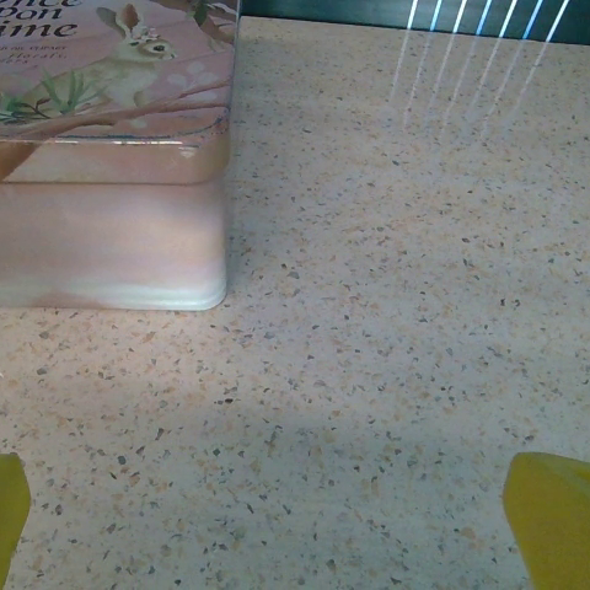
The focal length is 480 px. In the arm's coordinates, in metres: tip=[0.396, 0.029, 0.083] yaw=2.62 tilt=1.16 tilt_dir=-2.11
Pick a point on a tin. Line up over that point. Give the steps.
Tin: at (73, 235)
Where the gripper would land: (254, 562)
Offset right in the image: about -0.066 m
Offset up in the image: about 0.095 m
Image right, in the arm's axes = (cos(yaw), sin(yaw)) = (cos(2.62), sin(2.62)) = (-0.867, 0.498)
Image up, in the arm's axes = (-sin(yaw), cos(yaw)) = (-0.498, -0.867)
Move = offset right * image right + offset up * image up = -0.066 * (-0.867, 0.498) + 0.095 * (-0.498, -0.867) = (0.010, -0.115) m
Goal = tip + move = (0.396, 0.029) + (0.010, -0.115) = (0.406, -0.086) m
Length of the move = sqrt(0.010^2 + (-0.115)^2) = 0.115 m
Lined up before moving (within 0.02 m)? 0.115 >= 0.02, so no
